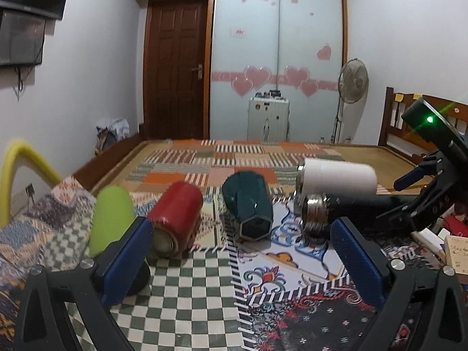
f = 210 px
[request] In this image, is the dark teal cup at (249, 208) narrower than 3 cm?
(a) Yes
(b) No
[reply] (b)
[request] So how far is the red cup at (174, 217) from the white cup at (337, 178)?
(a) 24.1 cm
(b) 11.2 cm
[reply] (a)
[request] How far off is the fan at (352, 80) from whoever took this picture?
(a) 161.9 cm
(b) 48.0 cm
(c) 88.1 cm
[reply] (a)
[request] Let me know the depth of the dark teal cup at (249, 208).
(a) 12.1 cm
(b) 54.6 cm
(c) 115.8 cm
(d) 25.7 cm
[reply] (d)
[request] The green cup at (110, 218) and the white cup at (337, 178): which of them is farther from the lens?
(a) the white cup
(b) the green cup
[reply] (a)
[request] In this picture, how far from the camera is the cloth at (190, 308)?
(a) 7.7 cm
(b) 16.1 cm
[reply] (b)
